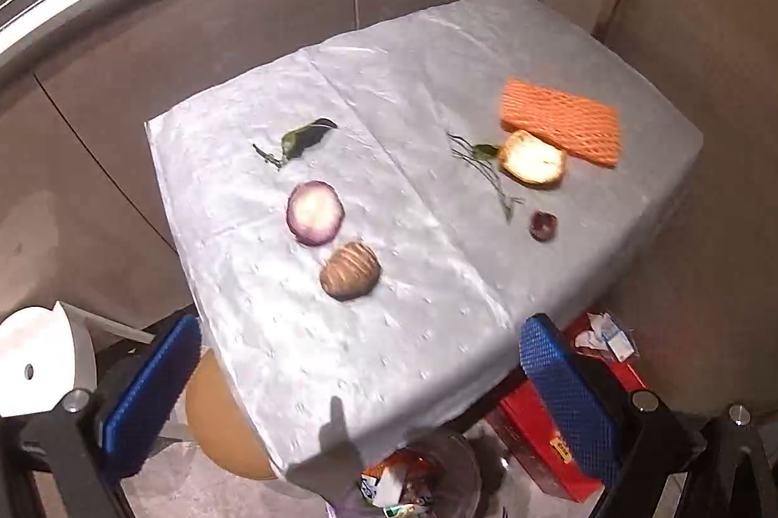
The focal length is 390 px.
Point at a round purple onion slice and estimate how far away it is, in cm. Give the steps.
Position in the image: (315, 212)
Endpoints: (315, 180), (315, 247)
Size in the image = 247 - 180 = 67 px
True size: about 5.2 cm
Distance from the camera = focal length * true size / size in the image = 390 * 5.2 / 67 = 30.3 cm
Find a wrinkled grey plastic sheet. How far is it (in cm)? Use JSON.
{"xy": [429, 320], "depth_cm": 27.2}
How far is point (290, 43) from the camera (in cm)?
52.7
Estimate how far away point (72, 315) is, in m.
0.589
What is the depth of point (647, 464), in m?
0.045
